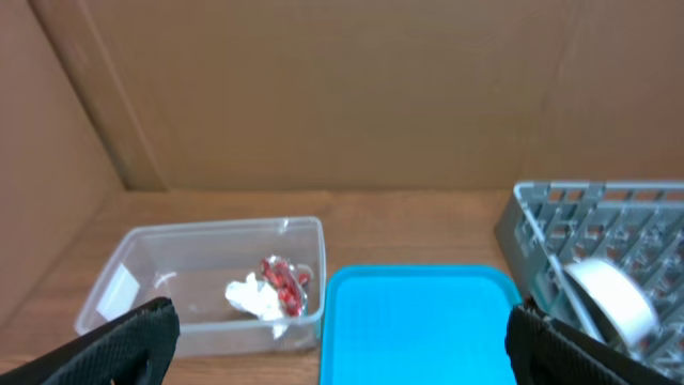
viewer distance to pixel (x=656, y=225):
63 centimetres
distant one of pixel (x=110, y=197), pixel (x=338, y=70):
pixel (x=110, y=197)
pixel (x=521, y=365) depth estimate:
9 centimetres
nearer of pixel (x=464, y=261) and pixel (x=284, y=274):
pixel (x=284, y=274)
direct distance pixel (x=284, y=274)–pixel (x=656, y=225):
68 centimetres
